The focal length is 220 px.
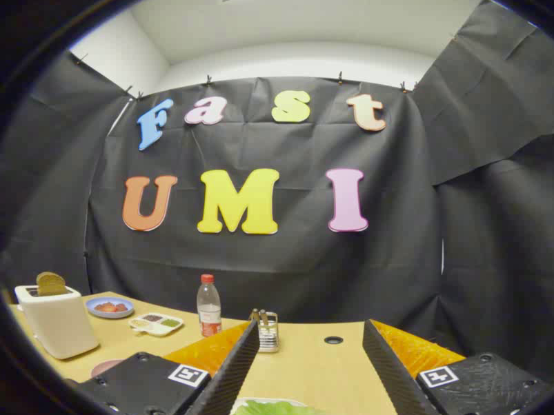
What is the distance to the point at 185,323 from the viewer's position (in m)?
0.607

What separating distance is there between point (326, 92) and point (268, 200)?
0.781m

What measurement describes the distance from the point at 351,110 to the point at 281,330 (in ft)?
3.883

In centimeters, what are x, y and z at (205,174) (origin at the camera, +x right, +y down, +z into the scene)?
(-33.9, -17.8, 100.1)

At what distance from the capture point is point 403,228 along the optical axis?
2.706ft

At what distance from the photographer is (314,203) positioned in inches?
36.55

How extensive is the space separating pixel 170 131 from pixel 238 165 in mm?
513

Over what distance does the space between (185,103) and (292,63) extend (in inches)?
29.98

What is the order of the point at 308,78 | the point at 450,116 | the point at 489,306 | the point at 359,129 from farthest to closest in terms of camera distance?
the point at 308,78
the point at 359,129
the point at 450,116
the point at 489,306

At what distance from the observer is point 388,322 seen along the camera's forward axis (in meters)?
0.736

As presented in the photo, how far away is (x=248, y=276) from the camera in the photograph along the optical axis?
2.849ft

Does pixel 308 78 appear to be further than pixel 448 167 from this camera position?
Yes

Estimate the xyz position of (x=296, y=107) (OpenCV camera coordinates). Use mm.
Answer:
(75, -606, 1055)

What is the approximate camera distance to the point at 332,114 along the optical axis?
1.033 meters

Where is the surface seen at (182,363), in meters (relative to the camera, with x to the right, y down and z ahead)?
(-0.052, 0.083, 0.073)

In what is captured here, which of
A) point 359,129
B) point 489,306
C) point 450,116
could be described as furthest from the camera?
point 359,129

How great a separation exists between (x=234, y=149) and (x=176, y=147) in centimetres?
33.9

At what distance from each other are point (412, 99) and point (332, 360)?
4.749 ft

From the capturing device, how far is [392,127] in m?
0.946

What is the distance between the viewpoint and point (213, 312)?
497 millimetres

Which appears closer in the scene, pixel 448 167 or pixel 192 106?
pixel 448 167

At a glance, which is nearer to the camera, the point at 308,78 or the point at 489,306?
the point at 489,306

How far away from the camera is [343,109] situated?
40.59 inches
